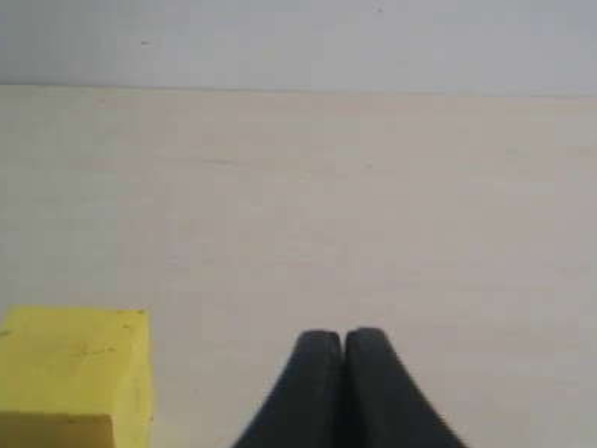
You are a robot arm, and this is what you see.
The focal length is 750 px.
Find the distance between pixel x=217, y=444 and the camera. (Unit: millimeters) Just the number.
330
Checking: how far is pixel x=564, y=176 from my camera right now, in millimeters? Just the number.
540
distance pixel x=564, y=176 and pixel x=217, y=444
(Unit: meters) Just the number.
0.336
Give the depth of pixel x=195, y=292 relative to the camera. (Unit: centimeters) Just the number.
42.1
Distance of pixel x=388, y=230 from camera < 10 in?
No.
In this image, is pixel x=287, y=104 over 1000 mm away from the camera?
No.
